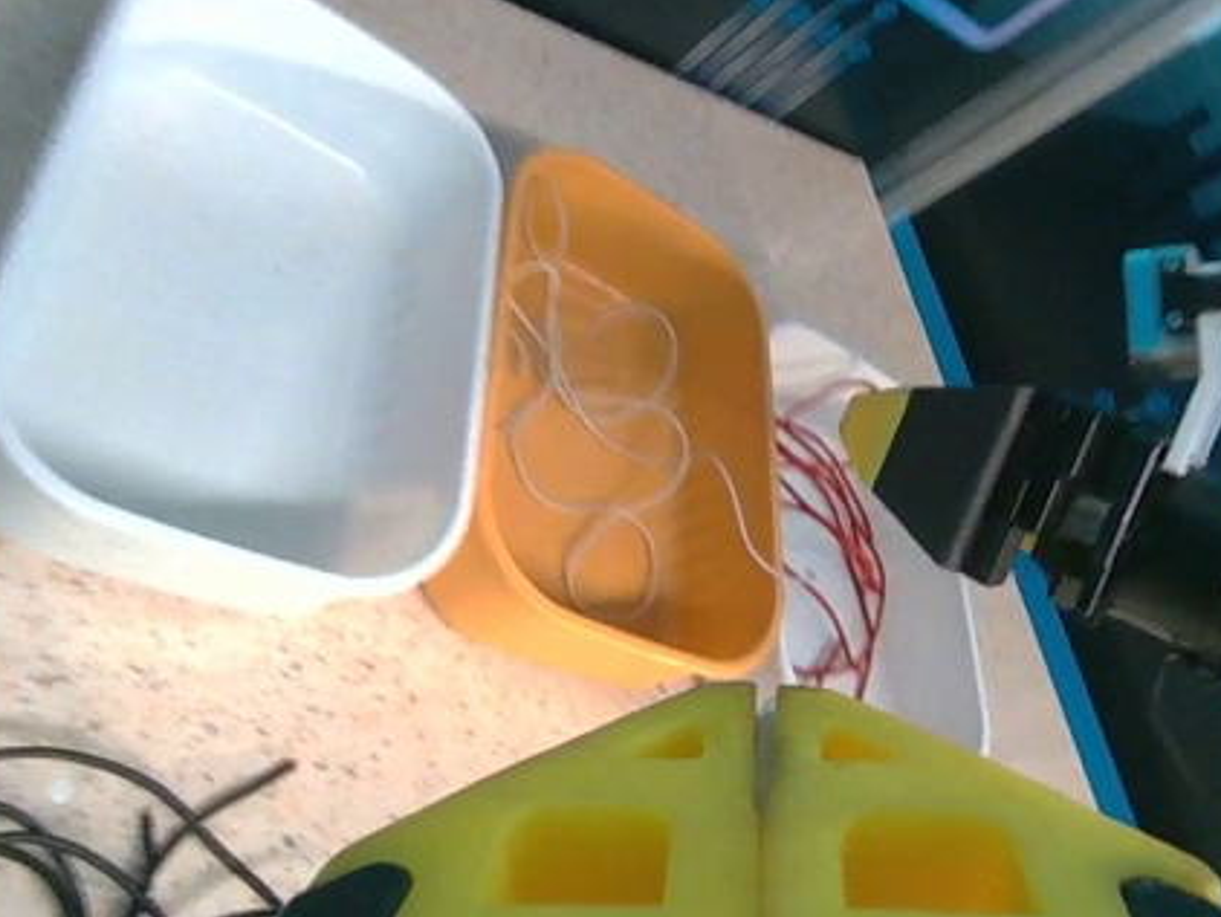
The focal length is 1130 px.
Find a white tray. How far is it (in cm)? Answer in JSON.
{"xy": [227, 313], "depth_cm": 43.5}
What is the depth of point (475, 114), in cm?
61.0
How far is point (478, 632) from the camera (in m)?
0.44
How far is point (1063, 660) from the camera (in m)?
0.85
